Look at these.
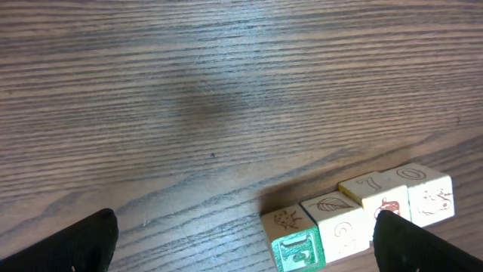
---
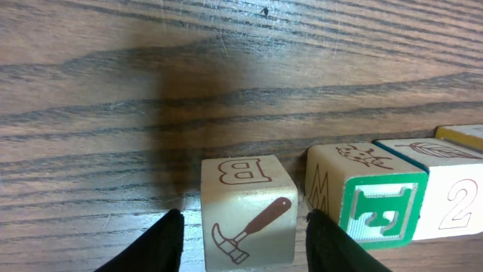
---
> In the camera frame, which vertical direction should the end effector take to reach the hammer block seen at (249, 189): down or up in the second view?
up
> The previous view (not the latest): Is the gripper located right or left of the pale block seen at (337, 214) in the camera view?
left
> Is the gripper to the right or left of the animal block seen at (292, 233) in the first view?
left
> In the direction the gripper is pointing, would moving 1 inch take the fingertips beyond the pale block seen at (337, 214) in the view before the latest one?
no
